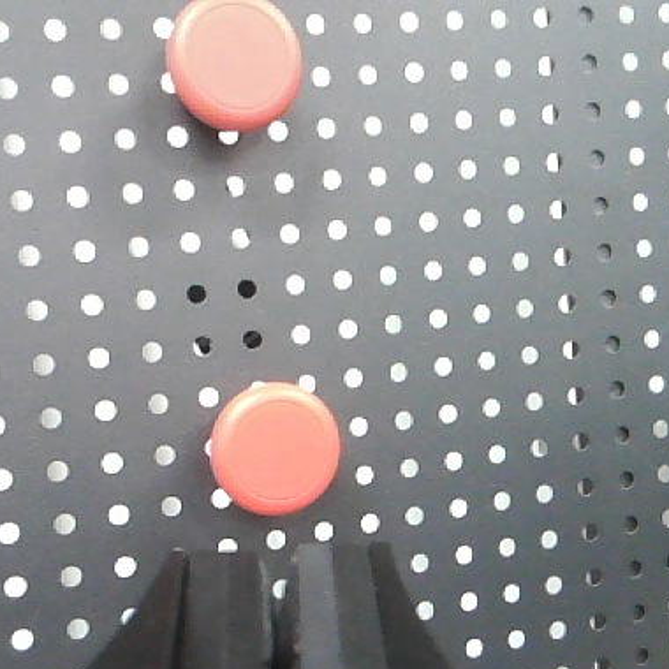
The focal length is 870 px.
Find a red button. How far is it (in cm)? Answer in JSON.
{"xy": [273, 448], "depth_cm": 25.5}
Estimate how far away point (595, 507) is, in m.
0.300
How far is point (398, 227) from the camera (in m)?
0.280
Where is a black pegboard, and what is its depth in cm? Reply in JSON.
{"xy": [513, 224], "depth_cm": 28.9}
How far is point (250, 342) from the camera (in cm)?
27.1
